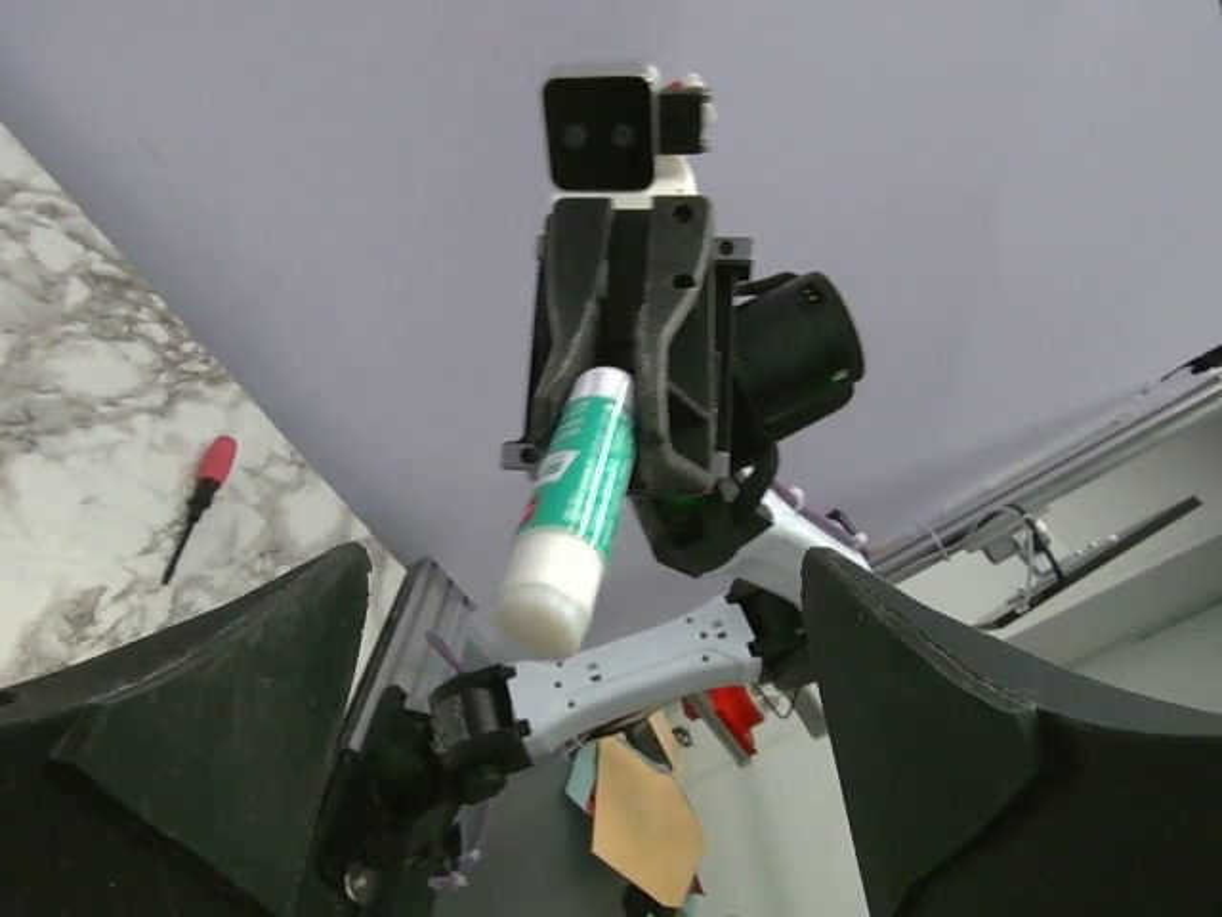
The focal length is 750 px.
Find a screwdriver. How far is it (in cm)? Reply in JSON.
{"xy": [218, 459], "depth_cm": 63.8}
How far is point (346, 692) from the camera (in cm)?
13.4
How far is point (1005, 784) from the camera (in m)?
0.069
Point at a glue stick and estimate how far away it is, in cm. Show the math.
Pixel: (569, 520)
Endpoints: (530, 499), (617, 524)
Apparent size = √((617 − 530)² + (524 − 499)²) = 91 px
Real size ≈ 1.8 cm
Depth = focal length × real size ÷ apparent size = 750 × 1.8 ÷ 91 = 14.8 cm
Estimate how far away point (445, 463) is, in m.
0.834
